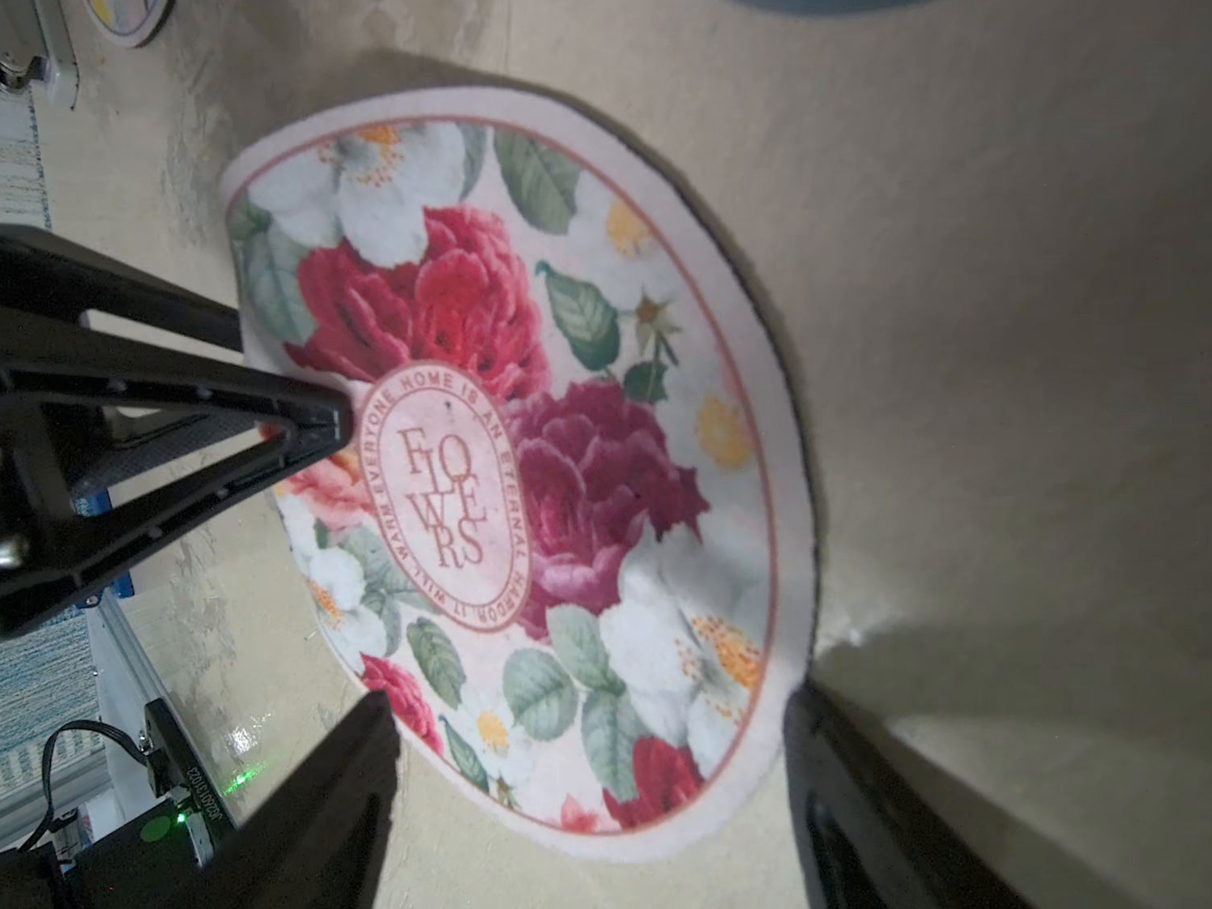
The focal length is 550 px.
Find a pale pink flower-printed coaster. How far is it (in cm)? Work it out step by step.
Position in the image: (549, 535)
Edge pixels: (456, 88), (623, 860)
Apparent span = √((623 − 456)² + (860 − 88)²) = 790 px
True span ≈ 17.4 cm
Distance from the camera = focal length × true span / apparent span = 550 × 17.4 / 790 = 12.1 cm
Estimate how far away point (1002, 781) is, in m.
0.082
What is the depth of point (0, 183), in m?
0.415
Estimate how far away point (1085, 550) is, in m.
0.072
